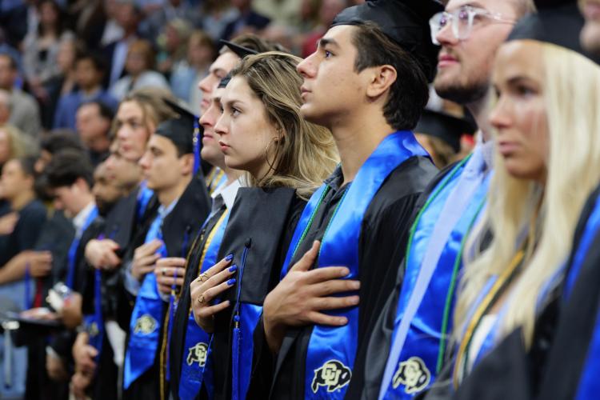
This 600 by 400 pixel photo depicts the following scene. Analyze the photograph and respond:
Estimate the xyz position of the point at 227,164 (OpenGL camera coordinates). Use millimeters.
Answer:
(-295, 145, -7961)

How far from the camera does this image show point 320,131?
8.16m

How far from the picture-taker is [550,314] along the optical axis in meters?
3.81

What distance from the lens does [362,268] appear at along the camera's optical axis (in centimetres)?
608

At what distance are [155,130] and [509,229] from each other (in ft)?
21.6

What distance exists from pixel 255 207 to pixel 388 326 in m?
2.20

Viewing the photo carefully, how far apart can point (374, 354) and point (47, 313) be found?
8460 millimetres

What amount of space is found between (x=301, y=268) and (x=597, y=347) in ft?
10.2

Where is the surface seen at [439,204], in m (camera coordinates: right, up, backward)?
(0.40, -0.01, -5.60)

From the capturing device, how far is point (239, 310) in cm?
747

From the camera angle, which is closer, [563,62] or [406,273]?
[563,62]

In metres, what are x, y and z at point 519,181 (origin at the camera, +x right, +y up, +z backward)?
(0.51, 0.04, -4.49)

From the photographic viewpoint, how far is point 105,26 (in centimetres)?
2483

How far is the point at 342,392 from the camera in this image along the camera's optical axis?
19.5ft

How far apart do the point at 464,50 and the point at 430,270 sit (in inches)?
28.0

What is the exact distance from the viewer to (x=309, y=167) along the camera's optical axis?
8031 millimetres

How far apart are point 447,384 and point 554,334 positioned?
883mm

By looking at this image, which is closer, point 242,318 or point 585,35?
point 585,35

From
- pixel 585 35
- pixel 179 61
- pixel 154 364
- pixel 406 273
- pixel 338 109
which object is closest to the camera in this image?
pixel 585 35

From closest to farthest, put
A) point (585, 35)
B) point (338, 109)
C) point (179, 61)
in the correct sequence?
point (585, 35)
point (338, 109)
point (179, 61)

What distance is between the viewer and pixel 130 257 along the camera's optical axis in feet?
36.4

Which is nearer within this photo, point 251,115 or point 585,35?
point 585,35

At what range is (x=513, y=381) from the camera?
12.3 ft
